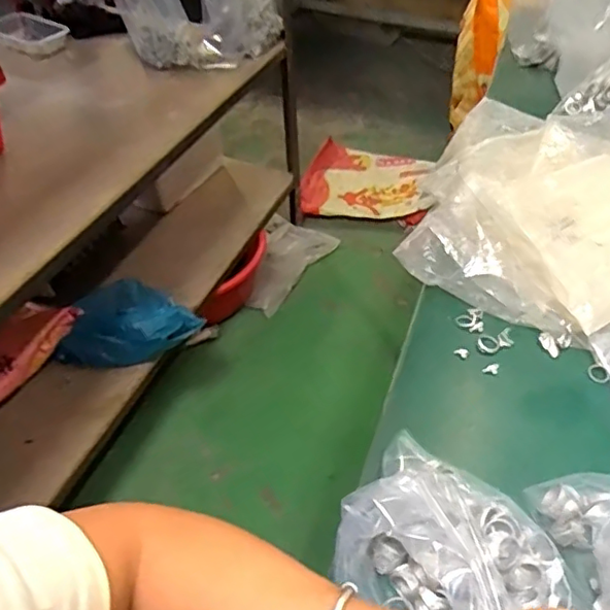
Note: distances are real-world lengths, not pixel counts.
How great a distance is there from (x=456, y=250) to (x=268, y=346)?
935 mm

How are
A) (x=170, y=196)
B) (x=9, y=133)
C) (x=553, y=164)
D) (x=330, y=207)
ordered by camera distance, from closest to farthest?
(x=553, y=164) → (x=9, y=133) → (x=170, y=196) → (x=330, y=207)

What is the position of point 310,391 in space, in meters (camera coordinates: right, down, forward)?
(0.016, 0.201, 1.435)

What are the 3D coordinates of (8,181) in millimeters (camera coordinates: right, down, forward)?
(-466, -195, 1017)

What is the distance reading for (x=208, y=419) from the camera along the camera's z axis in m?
1.376

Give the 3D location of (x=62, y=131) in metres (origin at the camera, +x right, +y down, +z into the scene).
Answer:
(-0.462, -0.334, 1.223)

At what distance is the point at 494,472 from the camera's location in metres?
0.527

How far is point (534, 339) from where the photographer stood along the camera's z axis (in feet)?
2.012

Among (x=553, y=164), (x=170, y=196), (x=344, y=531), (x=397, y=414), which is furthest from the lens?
(x=170, y=196)

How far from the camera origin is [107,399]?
3.841 ft

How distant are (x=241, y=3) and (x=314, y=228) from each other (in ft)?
2.221

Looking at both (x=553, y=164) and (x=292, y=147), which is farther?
(x=292, y=147)

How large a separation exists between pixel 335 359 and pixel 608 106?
83.8 centimetres

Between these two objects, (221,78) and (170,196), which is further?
(170,196)

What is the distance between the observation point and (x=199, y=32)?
1384 mm

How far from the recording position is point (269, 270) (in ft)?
5.526

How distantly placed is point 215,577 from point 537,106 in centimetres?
99.9

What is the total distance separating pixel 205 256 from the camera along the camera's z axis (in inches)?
57.52

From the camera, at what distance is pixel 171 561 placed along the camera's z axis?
34.4 centimetres

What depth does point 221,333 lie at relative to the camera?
1.555m

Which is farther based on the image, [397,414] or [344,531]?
[397,414]

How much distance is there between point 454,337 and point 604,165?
14.71 inches

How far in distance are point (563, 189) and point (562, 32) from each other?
0.425 meters
